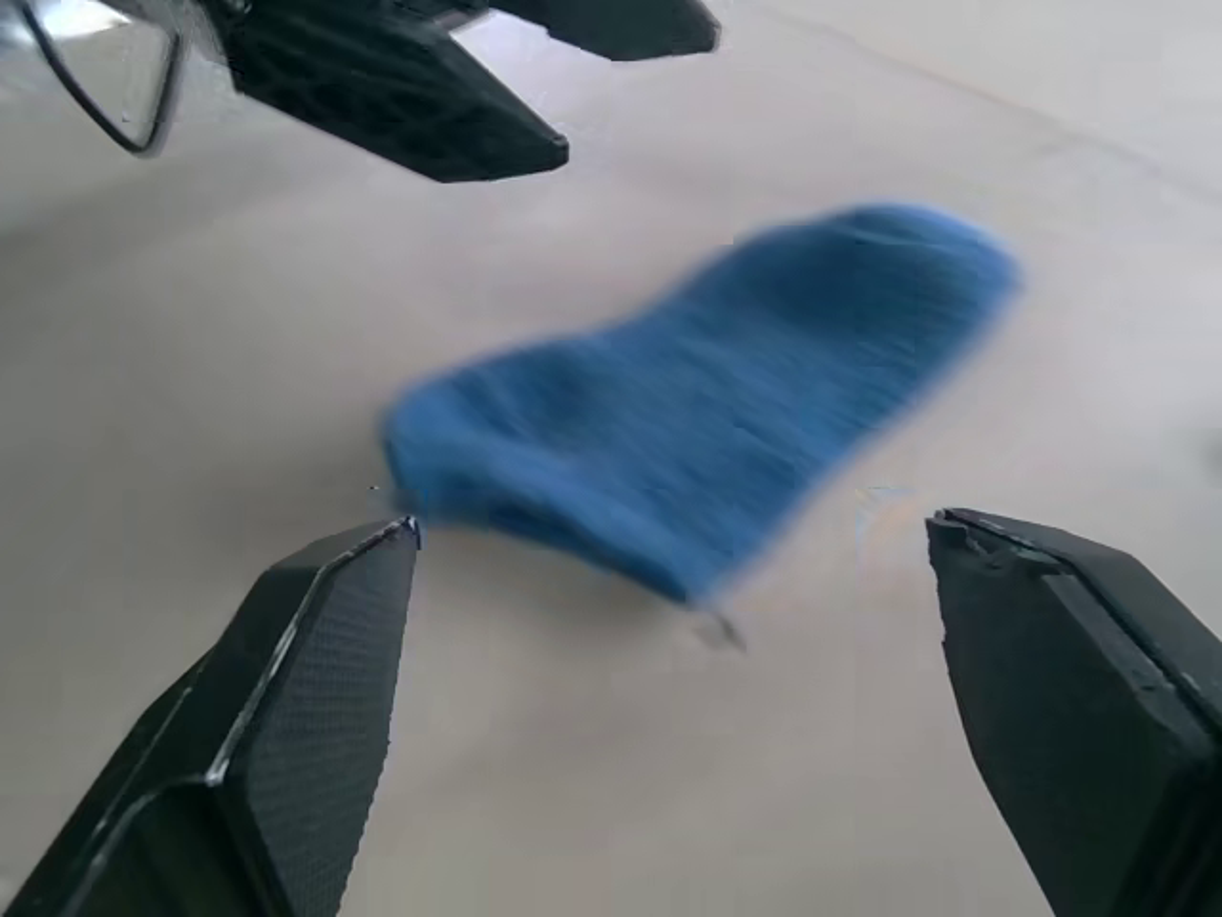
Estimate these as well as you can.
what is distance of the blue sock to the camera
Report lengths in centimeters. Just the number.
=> 19.0
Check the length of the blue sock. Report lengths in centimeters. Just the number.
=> 15.4
